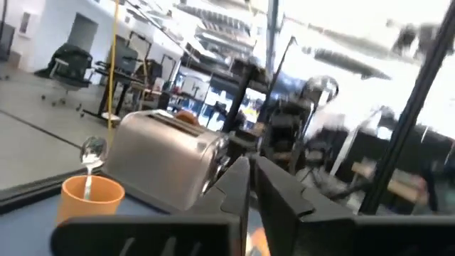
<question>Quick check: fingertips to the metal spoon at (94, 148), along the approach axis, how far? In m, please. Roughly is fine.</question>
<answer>0.23 m</answer>
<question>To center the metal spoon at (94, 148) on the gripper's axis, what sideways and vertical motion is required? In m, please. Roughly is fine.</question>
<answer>left by 0.22 m, down by 0.09 m</answer>
